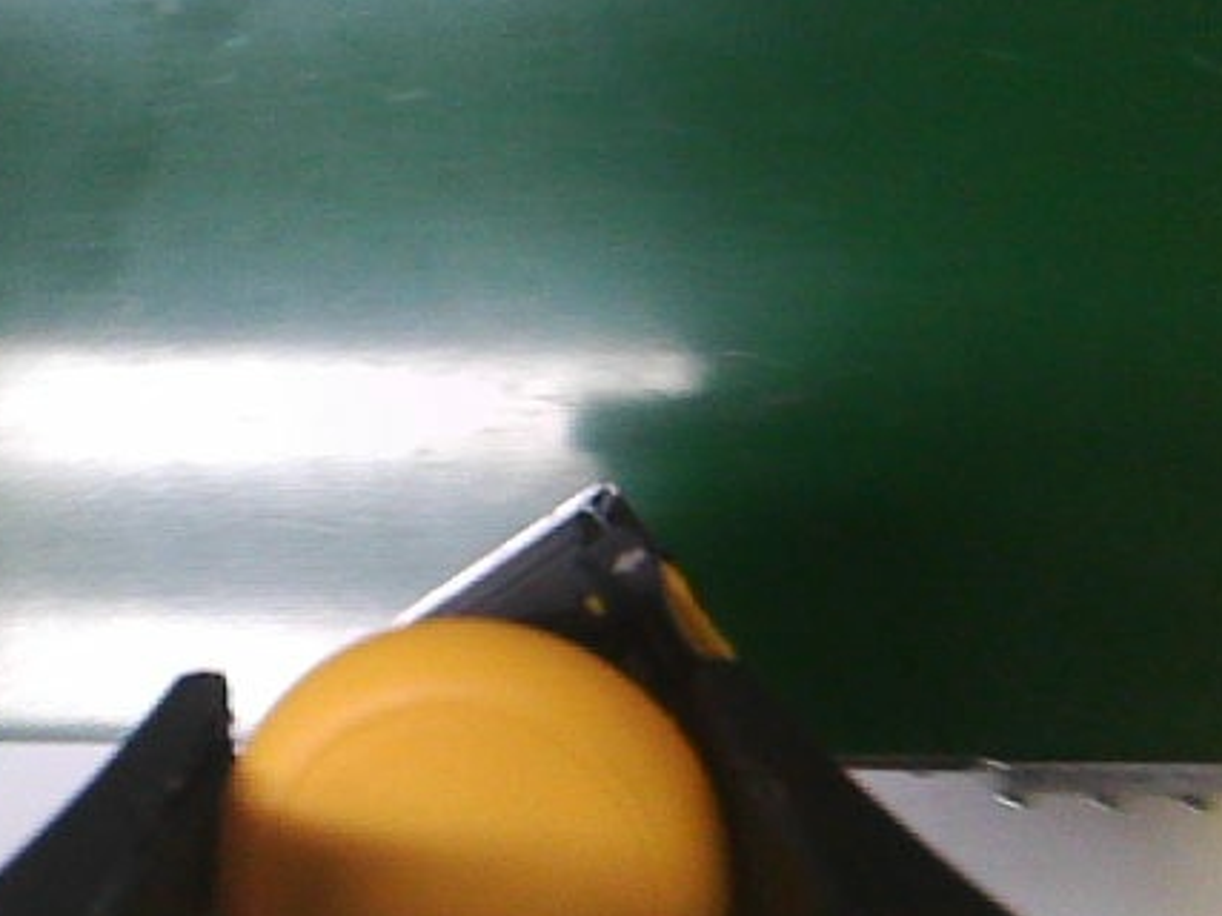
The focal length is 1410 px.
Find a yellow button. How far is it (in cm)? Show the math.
Position in the image: (482, 863)
Endpoints: (224, 865), (728, 865)
Span in pixels = 728 - 224 = 504 px
Real span: about 3.5 cm
Distance = focal length * real span / span in pixels = 1410 * 3.5 / 504 = 9.8 cm
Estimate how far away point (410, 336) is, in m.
0.252
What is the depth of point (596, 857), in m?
0.093
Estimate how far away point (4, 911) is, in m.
0.079
